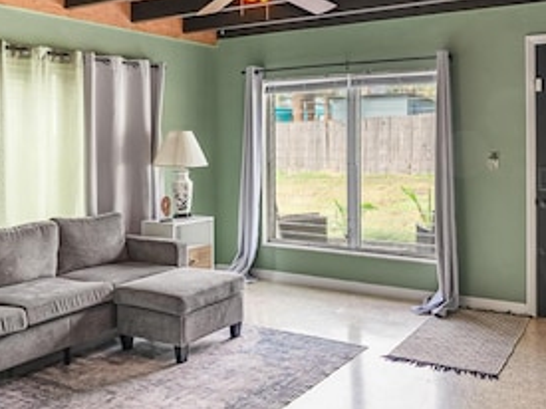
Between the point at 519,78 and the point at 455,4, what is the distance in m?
0.80

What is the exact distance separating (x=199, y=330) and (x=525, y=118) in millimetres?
2886

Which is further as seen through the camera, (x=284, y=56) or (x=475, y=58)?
(x=284, y=56)

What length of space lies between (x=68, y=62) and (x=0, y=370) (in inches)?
92.0

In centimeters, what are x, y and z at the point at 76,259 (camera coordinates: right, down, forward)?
(-141, 37, 463)

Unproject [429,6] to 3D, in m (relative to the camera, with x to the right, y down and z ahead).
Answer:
(1.32, -1.66, 4.75)

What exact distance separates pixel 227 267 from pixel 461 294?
242 cm

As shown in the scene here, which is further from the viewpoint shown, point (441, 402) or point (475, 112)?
point (475, 112)

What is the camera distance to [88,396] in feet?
11.8

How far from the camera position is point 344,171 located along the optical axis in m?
5.55

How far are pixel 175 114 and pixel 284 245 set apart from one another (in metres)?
1.66

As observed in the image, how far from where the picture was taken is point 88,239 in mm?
4710

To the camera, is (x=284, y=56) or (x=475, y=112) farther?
(x=284, y=56)

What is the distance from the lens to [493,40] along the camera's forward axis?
4554 mm

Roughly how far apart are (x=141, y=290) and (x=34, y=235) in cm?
92

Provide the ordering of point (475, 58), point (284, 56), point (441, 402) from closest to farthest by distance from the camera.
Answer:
point (441, 402) → point (475, 58) → point (284, 56)

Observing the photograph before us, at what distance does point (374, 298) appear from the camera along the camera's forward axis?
5.34 metres

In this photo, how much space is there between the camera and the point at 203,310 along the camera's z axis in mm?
4053

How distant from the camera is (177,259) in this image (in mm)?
4751

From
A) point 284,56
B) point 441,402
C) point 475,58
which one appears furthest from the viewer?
point 284,56

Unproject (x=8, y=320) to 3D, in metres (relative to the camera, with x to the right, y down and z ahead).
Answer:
(-1.45, 0.62, 3.61)

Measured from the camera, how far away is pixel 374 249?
18.0 feet

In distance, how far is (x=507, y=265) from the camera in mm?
4716
